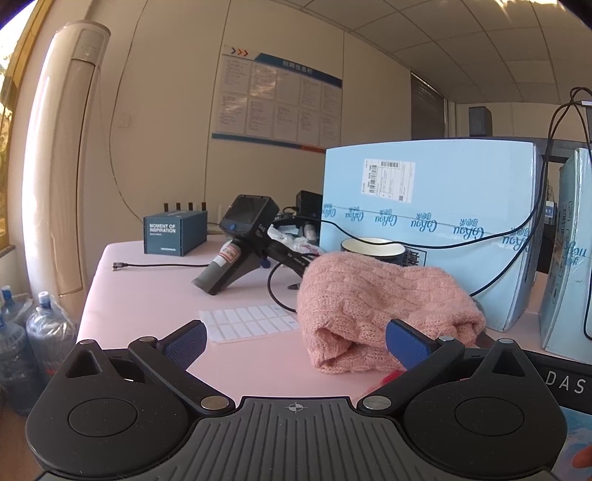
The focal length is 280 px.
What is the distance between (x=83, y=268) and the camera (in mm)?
1106

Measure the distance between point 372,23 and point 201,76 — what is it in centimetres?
171.9

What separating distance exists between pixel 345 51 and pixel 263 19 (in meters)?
0.91

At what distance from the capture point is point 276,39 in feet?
5.80

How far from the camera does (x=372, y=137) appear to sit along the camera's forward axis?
8.451 feet

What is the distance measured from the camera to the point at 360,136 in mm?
2482

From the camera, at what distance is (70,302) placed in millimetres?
1050

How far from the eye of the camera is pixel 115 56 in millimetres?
1172

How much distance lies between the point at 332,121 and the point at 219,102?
41.04 inches

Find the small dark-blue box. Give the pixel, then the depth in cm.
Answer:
[174,234], 61.1 cm

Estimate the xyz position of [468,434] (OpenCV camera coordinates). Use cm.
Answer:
(3.8, 3.9, 4.2)

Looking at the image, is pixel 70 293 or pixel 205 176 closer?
pixel 70 293

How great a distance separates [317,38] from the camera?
6.417 ft

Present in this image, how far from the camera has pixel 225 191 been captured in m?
1.88

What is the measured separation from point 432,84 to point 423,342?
13.728 ft

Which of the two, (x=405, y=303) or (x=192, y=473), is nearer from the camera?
(x=192, y=473)

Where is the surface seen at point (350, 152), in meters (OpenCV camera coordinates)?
(0.115, -0.222, 0.563)

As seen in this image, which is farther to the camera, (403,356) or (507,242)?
(507,242)
